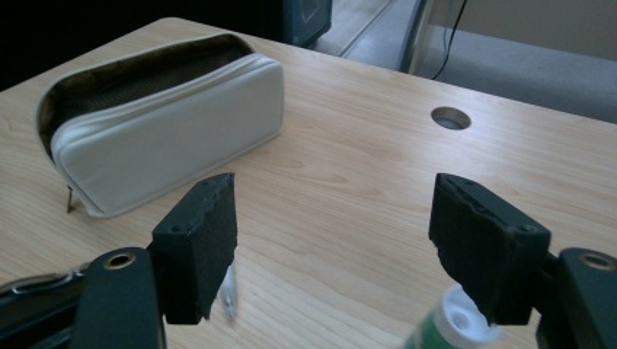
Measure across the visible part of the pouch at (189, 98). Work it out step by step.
True size: about 18.9 cm
Endpoints: (53, 164), (271, 59)
Size in the image = sqrt((271 - 53)^2 + (164 - 59)^2) = 242 px
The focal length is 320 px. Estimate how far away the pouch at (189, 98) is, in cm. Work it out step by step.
Distance = focal length * true size / size in the image = 320 * 18.9 / 242 = 25.0 cm
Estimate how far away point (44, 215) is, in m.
0.285
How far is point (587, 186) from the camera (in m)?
0.327
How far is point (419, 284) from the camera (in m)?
0.251
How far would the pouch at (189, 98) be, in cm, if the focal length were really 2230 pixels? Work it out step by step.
Distance = focal length * true size / size in the image = 2230 * 18.9 / 242 = 174.2 cm
